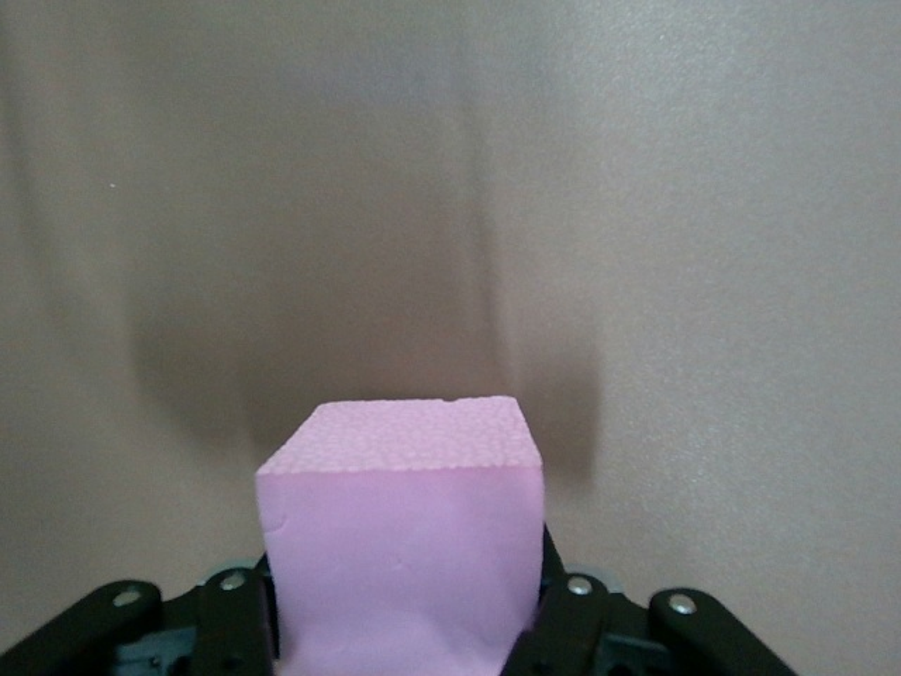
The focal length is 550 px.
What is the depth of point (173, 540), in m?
0.190
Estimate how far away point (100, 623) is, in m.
0.100
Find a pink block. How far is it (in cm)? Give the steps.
Location: (401, 507)
Edges: (265, 536), (541, 536)
Size in the image = 541 - 265 = 276 px
Actual size ≈ 5.6 cm
Depth = focal length * actual size / size in the image = 550 * 5.6 / 276 = 11.2 cm
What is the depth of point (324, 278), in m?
0.170
